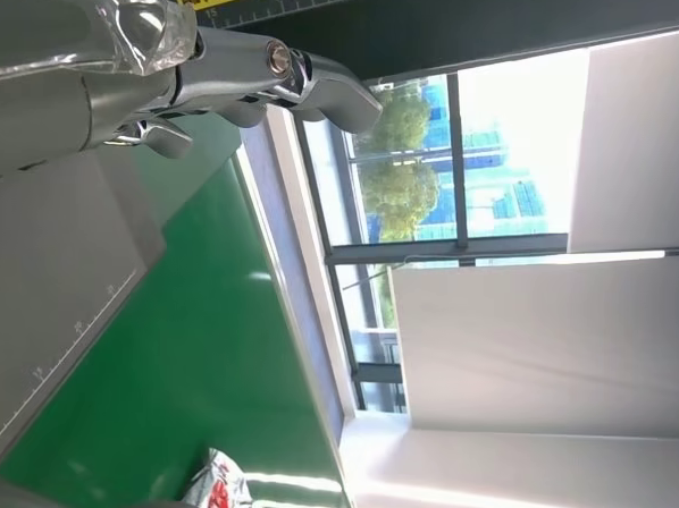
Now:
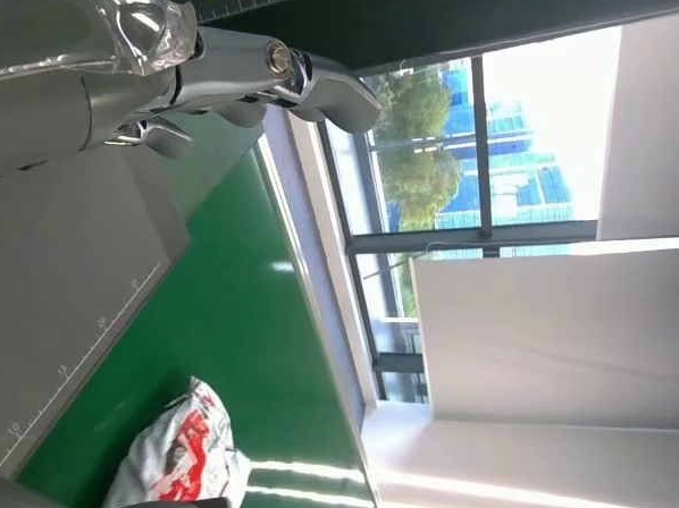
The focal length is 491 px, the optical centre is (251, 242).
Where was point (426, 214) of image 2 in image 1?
[405, 226]
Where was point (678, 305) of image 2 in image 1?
[645, 316]
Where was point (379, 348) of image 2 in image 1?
[358, 358]
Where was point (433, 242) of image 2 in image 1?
[410, 255]
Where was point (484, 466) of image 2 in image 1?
[461, 475]
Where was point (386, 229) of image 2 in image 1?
[366, 240]
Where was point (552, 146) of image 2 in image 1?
[526, 161]
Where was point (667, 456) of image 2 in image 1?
[636, 464]
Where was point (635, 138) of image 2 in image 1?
[603, 155]
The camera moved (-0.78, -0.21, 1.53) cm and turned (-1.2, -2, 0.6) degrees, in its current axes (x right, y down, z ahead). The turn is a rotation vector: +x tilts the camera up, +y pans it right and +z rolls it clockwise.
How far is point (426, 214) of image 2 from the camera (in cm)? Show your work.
In image 1: (405, 226)
Lens distortion: small
Corrected for the turn = (405, 226) rotated by (1.2, 2, -0.6) degrees = (424, 214)
Shift in x = 424 − 426 = -2 px, too small to triangulate
Estimated depth ≈ 286.2 cm
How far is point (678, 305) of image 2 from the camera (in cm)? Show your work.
In image 1: (645, 316)
Lens distortion: small
Corrected for the turn = (645, 316) rotated by (1.2, 2, -0.6) degrees = (674, 303)
Shift in x = 674 − 678 = -4 px, too small to triangulate
Estimated depth ≈ 226.0 cm
